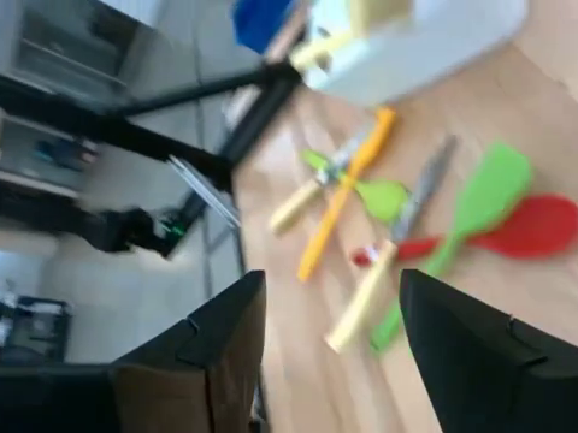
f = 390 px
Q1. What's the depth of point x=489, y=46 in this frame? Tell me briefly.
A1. 32.5 centimeters or so.

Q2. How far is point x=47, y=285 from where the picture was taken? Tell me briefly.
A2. 533.3 centimeters from the camera.

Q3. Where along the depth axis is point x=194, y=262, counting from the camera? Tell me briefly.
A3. I'd say 287.7 centimeters.

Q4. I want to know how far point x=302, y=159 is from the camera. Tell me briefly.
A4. Looks like 53.3 centimeters.

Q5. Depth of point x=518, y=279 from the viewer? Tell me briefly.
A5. Point x=518, y=279 sits about 26.7 centimeters away.

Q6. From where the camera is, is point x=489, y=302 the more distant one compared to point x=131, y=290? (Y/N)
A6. N.

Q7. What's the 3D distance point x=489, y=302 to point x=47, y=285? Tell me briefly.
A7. 618.1 centimeters

